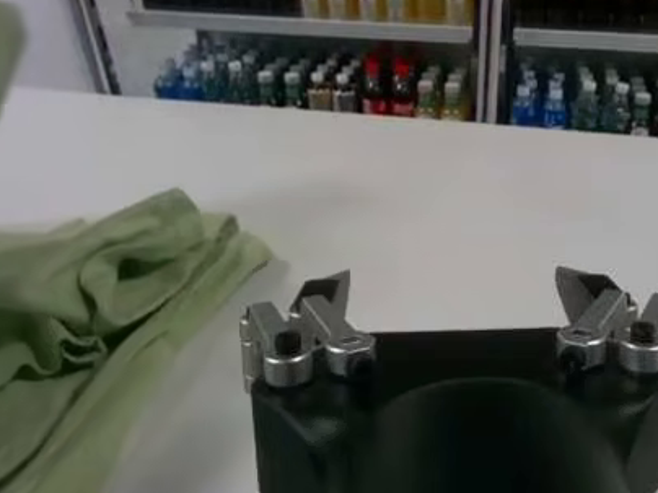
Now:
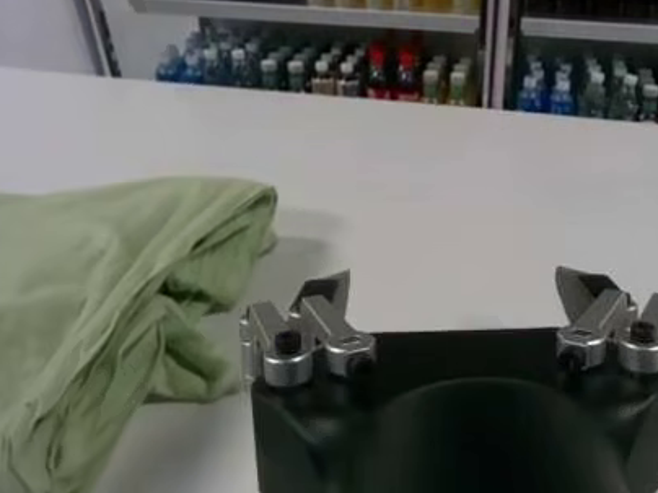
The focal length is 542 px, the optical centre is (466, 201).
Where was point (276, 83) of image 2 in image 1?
[272, 94]
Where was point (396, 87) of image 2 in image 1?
[391, 96]
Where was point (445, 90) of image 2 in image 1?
[440, 99]
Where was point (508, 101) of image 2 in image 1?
[502, 110]
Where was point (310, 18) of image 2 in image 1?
[305, 30]
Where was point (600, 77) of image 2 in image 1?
[592, 85]
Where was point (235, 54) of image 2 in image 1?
[232, 66]
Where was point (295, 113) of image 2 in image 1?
[290, 129]
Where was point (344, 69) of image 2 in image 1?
[340, 79]
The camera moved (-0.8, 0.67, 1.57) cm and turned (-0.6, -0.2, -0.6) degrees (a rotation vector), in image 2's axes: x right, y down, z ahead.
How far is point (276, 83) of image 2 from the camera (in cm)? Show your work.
Match in image 1: (272, 94)
Lens distortion: small
Corrected for the turn = (272, 94) rotated by (0.6, 0.2, 0.6) degrees = (275, 86)
Shift in y = 86 - 83 = 3 px, too small to triangulate
Depth by eye: about 141.8 cm
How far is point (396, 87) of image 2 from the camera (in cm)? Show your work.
Match in image 1: (391, 96)
Lens distortion: small
Corrected for the turn = (391, 96) rotated by (0.6, 0.2, 0.6) degrees = (394, 89)
Shift in x = 394 - 396 = -2 px, too small to triangulate
Depth by eye: about 138.7 cm
